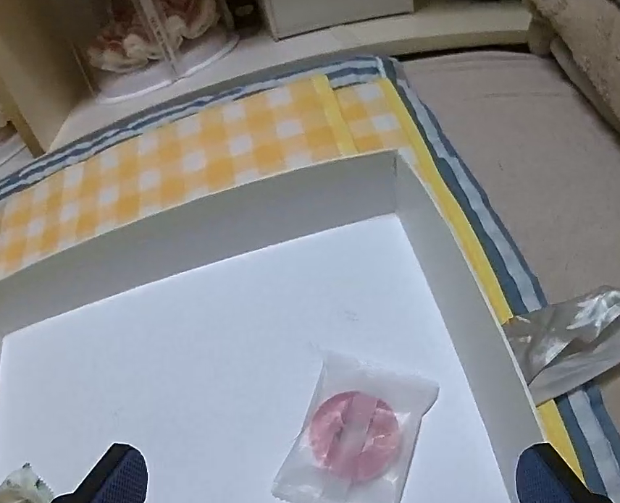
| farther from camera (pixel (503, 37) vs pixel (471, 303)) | Pixel (503, 37). |
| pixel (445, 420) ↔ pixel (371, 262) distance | 10 cm. |
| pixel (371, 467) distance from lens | 18 cm. |
